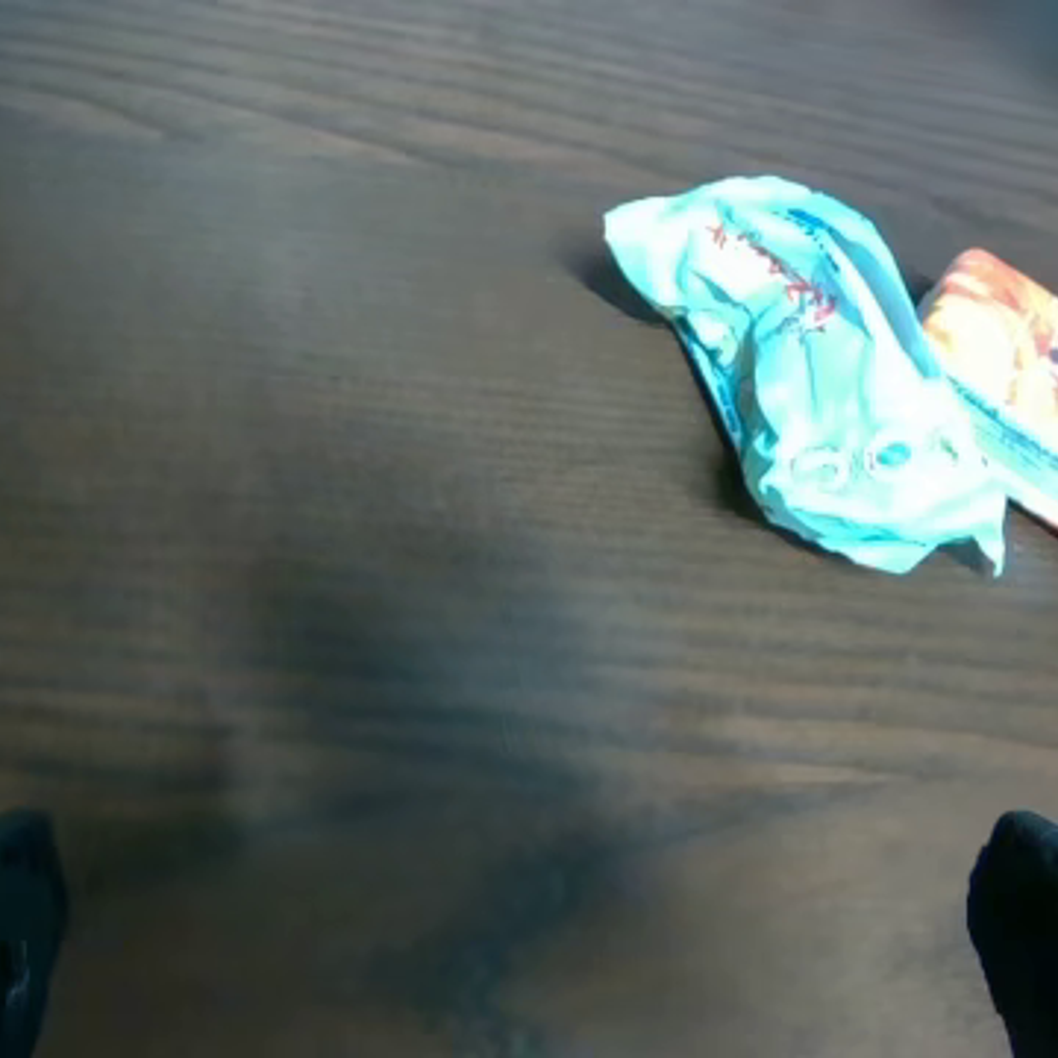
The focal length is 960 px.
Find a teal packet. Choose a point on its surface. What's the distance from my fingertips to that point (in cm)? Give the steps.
Where the fingertips would meet: at (496, 868), depth ≈ 9.5 cm
Teal packet: at (756, 263), depth ≈ 22.5 cm
Forward = object depth − fingertip depth = 22.5 − 9.5 = 13.0 cm
Right of the fingertips ≈ 6.0 cm
Down from the fingertips ≈ -9.7 cm
Straight-line distance = √(forward² + right² + down²) = √(13.0² + 6.0² + (-9.7)²) = 17.3 cm
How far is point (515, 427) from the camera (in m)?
0.231
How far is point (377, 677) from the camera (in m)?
0.194
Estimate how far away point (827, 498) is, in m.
0.210
